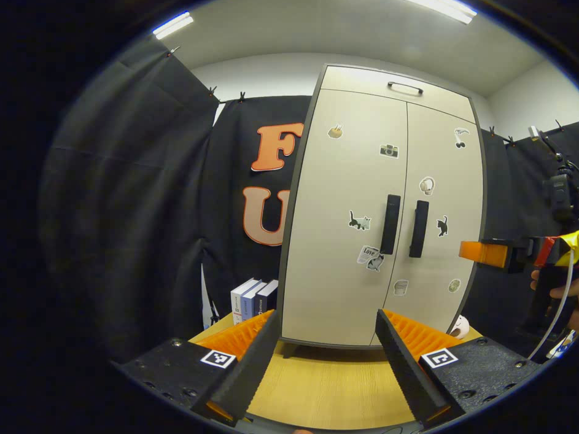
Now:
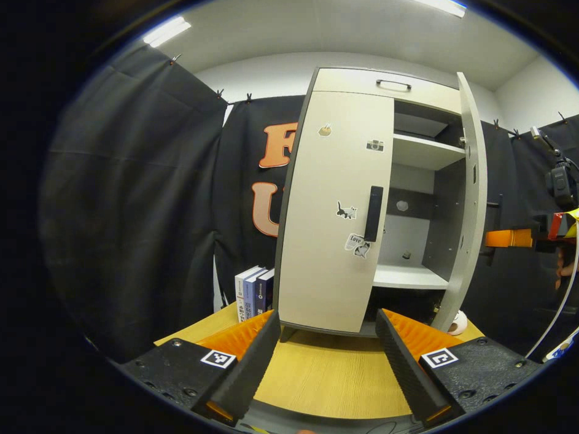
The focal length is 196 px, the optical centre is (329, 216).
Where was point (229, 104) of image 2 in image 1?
[220, 102]
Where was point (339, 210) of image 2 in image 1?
[352, 221]
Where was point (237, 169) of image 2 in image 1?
[227, 172]
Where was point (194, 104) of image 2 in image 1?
[185, 100]
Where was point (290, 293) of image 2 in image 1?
[294, 307]
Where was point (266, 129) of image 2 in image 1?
[259, 130]
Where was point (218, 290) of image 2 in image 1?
[207, 300]
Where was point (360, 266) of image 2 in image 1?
[372, 280]
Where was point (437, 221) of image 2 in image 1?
hidden
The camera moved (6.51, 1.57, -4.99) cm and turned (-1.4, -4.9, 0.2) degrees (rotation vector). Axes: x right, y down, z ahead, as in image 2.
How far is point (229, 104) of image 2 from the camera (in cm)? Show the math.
Match in image 1: (220, 102)
Lens distortion: too large to triangulate
Estimated depth: about 101.7 cm
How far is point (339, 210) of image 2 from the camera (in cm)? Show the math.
Match in image 1: (352, 221)
Lens distortion: small
With the camera's turn undone = (352, 221) rotated by (1.4, 4.9, -0.2) degrees = (369, 216)
Shift in x = 369 - 339 = 30 px
Pixels from centre = 369 - 329 = 40 px
Depth = (focal length * move right - pixels from centre * move ahead) / shift = (196 * 6.51 - 40 * (-4.99)) / 30 = (1275.96 - (-199.6)) / 30 = 1475.56 / 30 = 49.2 cm
